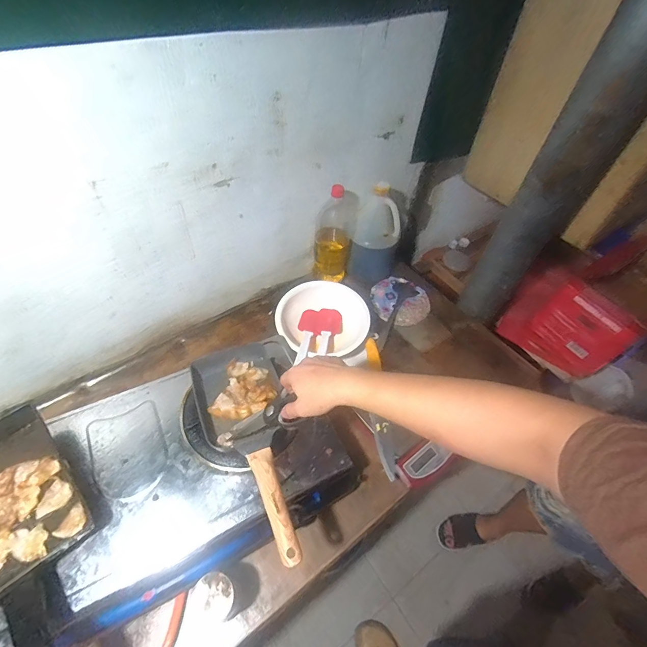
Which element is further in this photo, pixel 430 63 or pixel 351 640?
pixel 351 640

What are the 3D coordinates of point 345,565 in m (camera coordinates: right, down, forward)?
(0.073, 0.797, 1.183)

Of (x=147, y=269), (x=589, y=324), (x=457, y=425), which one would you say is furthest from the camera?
(x=589, y=324)

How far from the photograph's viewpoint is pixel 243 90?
0.607 m

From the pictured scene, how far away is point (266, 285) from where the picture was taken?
1.007 metres

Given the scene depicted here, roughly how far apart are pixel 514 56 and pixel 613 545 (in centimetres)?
96.8

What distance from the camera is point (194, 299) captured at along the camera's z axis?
2.847 ft

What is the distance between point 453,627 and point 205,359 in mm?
1188

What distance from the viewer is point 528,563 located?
3.825 feet

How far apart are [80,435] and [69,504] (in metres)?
0.126

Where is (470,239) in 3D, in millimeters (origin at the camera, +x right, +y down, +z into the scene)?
(540, -309, 1317)

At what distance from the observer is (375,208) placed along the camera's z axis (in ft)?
3.013

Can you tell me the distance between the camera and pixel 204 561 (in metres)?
0.585

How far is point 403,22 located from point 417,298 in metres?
0.626

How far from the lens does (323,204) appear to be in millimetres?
907

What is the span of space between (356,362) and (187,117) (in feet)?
1.978

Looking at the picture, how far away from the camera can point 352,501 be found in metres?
0.700

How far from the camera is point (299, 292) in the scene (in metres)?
0.909

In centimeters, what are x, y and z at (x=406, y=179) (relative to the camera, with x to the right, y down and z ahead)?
(23.7, -41.4, 103.1)

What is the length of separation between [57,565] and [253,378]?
15.62 inches

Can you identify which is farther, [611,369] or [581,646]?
[611,369]

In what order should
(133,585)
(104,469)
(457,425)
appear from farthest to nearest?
(104,469)
(133,585)
(457,425)

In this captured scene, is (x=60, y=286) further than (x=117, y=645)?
Yes
